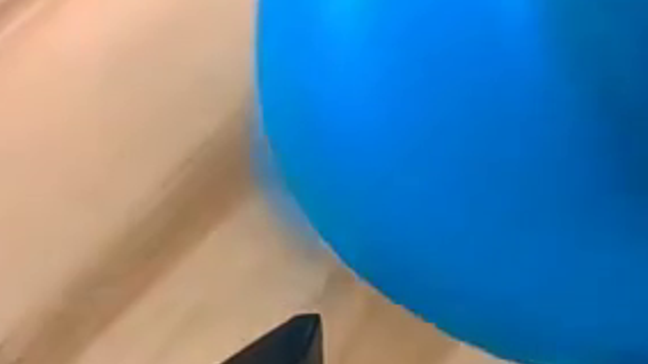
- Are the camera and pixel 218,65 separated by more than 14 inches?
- no
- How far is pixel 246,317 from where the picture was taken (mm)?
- I'd estimate 194 millimetres.
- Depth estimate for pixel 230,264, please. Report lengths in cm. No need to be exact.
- Roughly 19 centimetres.
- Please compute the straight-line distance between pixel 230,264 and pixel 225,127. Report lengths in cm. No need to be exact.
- That's roughly 4 centimetres.
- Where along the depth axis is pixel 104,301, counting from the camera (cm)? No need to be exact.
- Looks like 19 centimetres.
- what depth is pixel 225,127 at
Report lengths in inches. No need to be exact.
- The camera is 8 inches from pixel 225,127.
